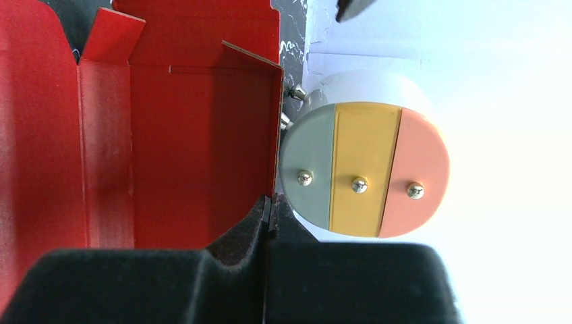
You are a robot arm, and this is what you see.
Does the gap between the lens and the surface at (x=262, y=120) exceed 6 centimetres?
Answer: Yes.
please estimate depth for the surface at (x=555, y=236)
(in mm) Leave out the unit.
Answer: 594
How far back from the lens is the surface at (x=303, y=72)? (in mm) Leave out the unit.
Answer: 617
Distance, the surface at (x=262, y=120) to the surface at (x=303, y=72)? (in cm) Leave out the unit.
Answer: 50.6
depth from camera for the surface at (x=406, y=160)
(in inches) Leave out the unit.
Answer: 14.9
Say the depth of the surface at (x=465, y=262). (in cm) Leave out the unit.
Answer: 63.0
